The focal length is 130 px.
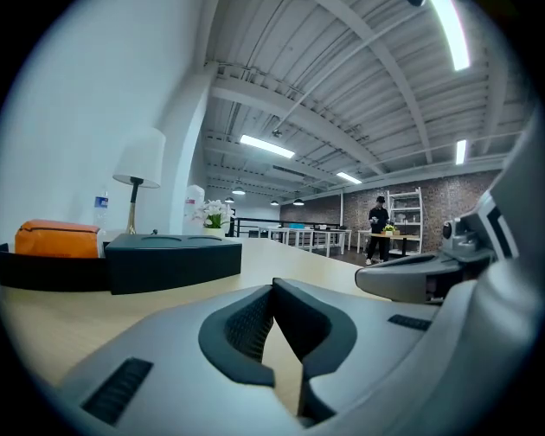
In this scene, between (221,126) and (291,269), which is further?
(221,126)

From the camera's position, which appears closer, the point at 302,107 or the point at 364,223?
the point at 302,107

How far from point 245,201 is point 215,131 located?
246.7cm

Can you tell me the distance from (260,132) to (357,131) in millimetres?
2031

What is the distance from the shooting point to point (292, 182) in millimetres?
4697

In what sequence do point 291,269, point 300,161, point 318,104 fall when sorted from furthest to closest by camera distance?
point 300,161 > point 318,104 > point 291,269

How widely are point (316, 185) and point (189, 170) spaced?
4329 millimetres

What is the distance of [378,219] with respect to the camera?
83.30 inches

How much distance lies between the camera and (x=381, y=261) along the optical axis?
2.281 m

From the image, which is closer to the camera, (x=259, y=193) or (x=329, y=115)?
(x=329, y=115)

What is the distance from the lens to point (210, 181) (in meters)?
3.982

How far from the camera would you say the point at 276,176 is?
4.440 metres

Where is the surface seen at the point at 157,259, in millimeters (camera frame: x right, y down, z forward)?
(-169, 61, 152)

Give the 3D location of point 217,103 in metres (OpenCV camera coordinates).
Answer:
(-0.920, -1.909, 1.646)

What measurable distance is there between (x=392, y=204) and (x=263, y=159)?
4.010m

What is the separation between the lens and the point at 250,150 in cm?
302.9

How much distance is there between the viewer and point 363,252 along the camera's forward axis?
142.38 inches

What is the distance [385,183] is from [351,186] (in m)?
1.233

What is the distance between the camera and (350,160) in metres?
3.160

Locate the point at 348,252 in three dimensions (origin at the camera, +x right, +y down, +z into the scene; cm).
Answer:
(239.3, 109.2, 372.6)

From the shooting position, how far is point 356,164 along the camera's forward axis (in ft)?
10.787

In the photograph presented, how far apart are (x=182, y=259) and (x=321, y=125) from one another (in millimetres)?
2556

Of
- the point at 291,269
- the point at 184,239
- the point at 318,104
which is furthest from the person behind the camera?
the point at 318,104
